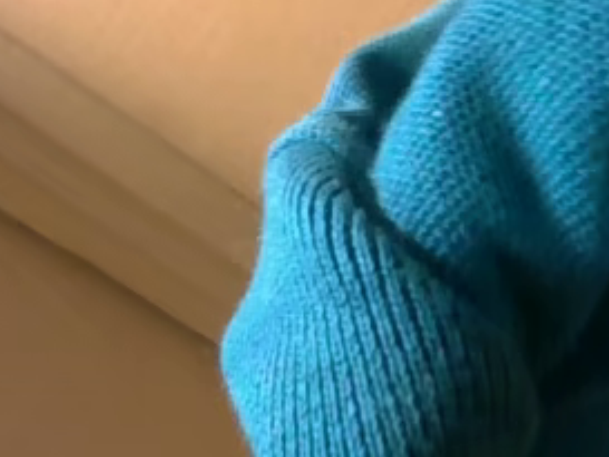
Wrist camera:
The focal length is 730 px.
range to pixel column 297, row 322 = 2.4 inches
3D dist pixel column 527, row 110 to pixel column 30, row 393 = 20.4 inches
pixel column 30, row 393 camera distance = 20.5 inches
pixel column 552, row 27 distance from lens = 2.5 inches
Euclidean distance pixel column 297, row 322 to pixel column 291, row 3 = 15.3 inches
